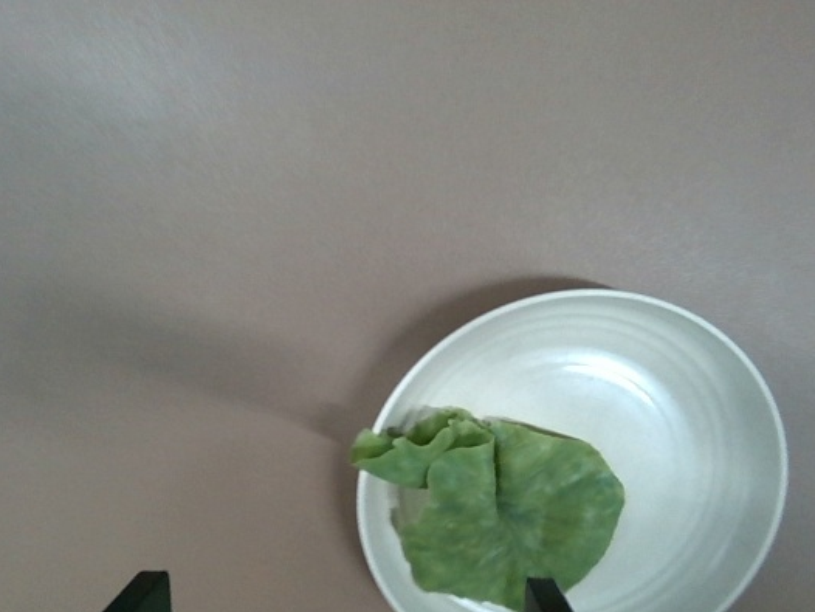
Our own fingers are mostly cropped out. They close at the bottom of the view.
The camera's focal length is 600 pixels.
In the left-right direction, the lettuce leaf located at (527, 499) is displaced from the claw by 3.0 inches right.
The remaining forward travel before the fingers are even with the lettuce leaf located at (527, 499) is 4.8 inches.
